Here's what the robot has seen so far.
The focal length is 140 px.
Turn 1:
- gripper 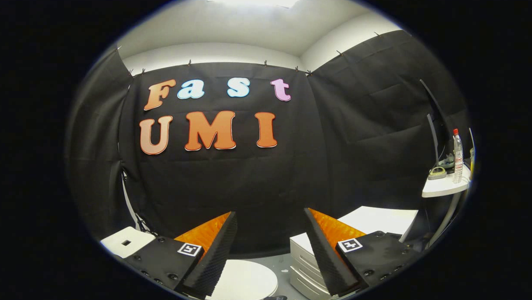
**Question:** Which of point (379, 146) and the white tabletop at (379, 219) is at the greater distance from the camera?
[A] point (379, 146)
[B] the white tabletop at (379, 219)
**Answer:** A

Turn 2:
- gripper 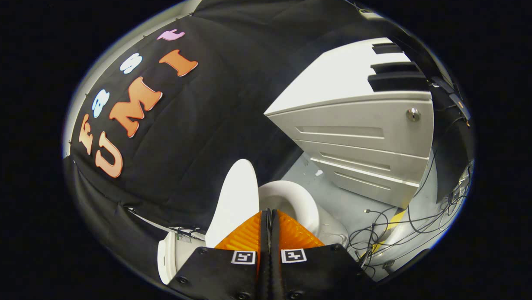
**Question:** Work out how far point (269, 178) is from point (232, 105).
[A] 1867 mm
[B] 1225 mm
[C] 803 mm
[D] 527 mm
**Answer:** C

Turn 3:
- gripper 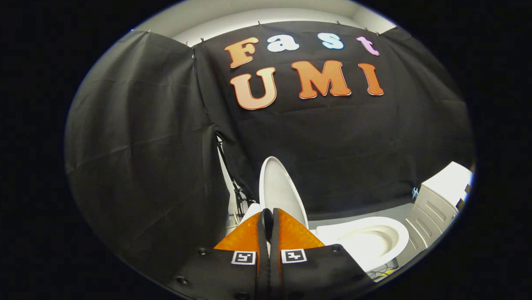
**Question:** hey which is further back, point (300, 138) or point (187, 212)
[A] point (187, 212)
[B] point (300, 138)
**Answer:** B

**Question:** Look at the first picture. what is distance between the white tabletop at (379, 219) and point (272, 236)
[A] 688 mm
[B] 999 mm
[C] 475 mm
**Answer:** B

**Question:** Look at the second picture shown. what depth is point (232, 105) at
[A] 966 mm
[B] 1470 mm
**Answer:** A

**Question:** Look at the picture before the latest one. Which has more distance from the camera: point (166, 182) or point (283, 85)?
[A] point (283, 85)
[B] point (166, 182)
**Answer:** A

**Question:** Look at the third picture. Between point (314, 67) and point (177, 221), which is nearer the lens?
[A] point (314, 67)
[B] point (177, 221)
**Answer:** B

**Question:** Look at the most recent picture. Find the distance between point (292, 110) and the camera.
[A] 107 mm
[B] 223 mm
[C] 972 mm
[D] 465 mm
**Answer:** C

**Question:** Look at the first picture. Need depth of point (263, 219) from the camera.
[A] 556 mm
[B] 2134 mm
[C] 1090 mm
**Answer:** C

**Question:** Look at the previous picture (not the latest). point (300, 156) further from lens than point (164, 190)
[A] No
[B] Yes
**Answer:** B

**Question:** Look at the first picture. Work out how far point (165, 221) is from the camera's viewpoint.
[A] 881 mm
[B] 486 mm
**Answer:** A

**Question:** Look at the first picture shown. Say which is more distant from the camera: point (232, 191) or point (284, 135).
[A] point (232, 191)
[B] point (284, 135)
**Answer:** B

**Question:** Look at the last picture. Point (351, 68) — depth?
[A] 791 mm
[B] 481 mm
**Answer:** A

